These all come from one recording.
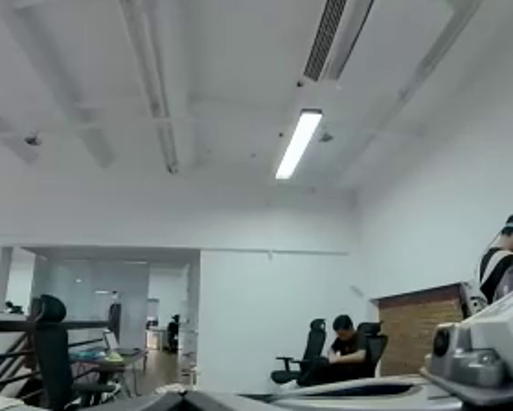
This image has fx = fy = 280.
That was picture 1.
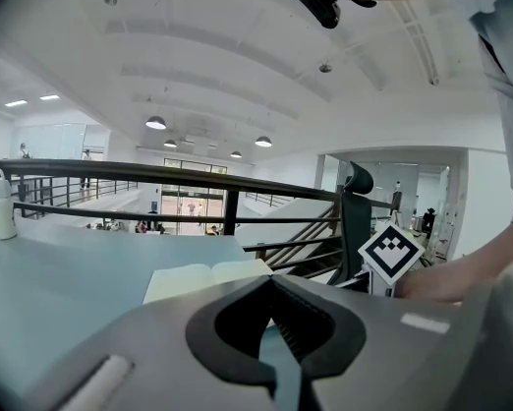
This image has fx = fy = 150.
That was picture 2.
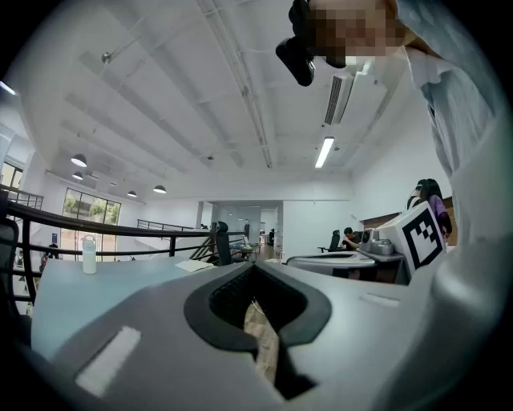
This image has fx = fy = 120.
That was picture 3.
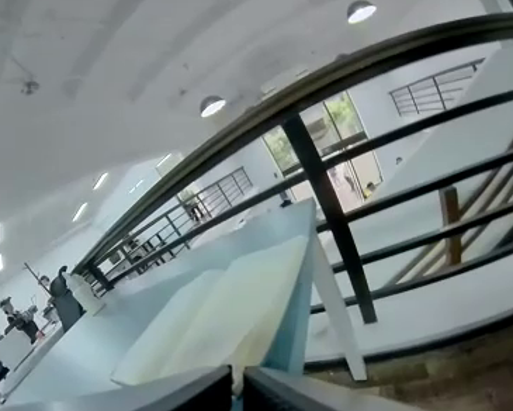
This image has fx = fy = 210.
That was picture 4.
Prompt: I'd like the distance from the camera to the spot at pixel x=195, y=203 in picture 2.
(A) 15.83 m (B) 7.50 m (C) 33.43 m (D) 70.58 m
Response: B

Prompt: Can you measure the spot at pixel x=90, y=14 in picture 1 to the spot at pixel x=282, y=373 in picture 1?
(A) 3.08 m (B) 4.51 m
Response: B

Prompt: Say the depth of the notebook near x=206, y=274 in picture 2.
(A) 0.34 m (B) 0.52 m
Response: A

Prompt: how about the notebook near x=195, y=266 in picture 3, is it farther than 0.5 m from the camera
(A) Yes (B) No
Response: A

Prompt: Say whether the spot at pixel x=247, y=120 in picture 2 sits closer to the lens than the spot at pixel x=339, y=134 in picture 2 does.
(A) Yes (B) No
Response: B

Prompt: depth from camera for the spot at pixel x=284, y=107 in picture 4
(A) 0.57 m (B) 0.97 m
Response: A

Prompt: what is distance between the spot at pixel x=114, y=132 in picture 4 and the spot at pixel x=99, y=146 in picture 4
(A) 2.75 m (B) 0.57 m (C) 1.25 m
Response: B

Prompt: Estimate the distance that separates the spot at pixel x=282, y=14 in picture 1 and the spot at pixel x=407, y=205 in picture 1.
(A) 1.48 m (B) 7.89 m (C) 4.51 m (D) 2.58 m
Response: D

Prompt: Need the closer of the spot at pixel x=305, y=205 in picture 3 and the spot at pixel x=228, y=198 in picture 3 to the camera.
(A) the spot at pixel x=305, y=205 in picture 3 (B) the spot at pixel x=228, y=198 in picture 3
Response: A

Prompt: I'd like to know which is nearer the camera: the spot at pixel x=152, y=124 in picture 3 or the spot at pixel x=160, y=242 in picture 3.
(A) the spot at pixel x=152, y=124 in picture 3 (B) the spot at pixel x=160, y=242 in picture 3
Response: A

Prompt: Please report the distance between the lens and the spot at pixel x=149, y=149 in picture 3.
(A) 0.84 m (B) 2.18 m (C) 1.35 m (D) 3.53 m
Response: D

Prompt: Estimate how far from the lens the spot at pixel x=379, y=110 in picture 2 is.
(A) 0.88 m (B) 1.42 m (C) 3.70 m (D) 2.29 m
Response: D

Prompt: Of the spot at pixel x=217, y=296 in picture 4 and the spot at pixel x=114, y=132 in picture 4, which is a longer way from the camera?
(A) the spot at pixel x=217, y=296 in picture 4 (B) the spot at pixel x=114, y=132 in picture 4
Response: B

